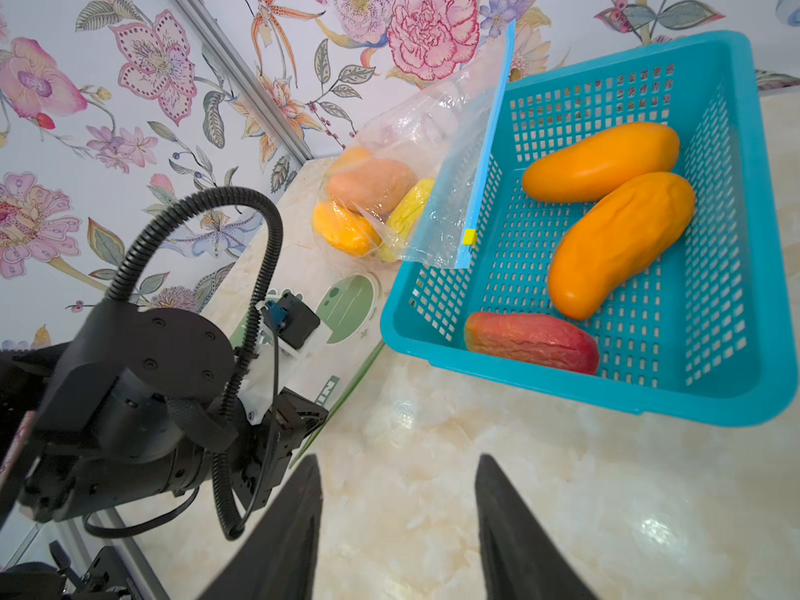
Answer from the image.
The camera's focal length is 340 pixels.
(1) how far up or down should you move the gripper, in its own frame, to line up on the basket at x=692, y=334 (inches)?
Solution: 2.5 down
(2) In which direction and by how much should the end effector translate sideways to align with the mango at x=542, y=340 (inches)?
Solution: 4.7 to the right
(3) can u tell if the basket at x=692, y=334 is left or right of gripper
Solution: right
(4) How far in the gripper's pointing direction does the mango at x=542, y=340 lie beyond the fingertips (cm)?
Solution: 18.1
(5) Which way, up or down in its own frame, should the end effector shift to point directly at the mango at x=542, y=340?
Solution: down
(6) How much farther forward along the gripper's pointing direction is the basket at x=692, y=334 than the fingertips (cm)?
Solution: 16.5
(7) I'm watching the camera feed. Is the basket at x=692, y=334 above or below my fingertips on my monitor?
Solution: above
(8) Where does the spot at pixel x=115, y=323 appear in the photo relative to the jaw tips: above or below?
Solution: above
